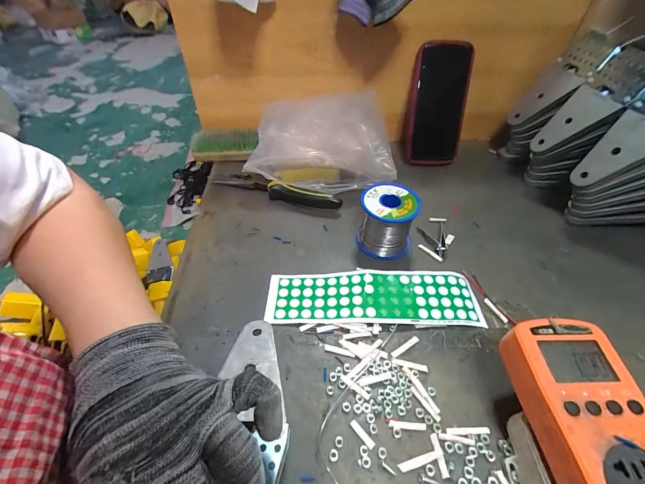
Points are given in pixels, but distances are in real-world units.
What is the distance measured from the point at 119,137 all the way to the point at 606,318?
2.693m

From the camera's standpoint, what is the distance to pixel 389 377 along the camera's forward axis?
277 mm

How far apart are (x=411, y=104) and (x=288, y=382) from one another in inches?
17.78

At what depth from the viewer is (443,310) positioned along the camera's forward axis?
1.057ft

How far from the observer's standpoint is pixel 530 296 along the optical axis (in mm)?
344

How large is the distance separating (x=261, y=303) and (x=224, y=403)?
152mm

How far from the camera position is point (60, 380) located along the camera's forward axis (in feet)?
0.767

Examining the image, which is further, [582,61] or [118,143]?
[118,143]

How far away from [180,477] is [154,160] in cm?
217.2

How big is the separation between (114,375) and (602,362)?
12.62 inches

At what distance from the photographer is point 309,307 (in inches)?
12.87

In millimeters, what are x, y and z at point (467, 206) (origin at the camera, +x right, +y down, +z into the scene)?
(209, -51, 456)

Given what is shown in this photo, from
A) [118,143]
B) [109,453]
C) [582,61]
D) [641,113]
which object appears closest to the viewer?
[109,453]

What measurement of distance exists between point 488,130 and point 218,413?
2.037 ft

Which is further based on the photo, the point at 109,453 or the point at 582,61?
the point at 582,61

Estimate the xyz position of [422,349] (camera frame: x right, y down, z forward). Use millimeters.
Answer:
(94, 101, 299)

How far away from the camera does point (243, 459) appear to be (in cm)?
15.7

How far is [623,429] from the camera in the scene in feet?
0.623

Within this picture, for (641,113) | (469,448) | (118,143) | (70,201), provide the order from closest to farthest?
(469,448), (70,201), (641,113), (118,143)

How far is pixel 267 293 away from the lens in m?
0.345

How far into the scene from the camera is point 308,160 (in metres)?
0.421

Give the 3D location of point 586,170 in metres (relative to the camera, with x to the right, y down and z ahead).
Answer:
(0.322, -0.088, 0.385)

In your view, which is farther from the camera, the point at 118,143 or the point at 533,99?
the point at 118,143
